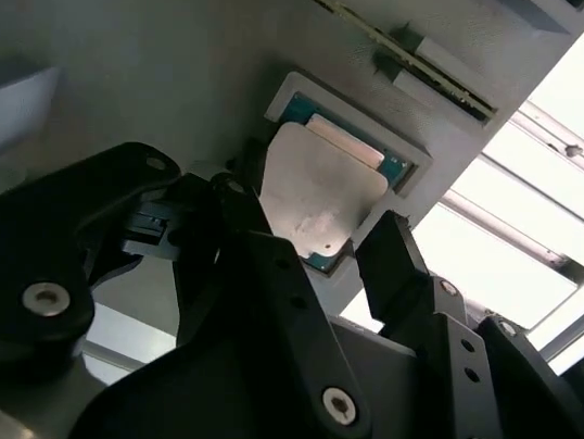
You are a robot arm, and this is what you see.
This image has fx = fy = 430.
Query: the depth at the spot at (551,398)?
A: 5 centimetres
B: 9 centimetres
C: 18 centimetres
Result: B
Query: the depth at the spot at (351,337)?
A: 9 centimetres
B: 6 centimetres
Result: A
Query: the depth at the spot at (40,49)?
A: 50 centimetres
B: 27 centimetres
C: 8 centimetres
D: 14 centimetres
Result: D
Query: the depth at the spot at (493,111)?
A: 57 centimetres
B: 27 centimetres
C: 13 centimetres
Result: C
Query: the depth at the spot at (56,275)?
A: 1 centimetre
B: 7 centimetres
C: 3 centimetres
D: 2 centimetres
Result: B
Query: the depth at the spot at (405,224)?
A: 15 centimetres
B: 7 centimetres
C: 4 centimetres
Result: A
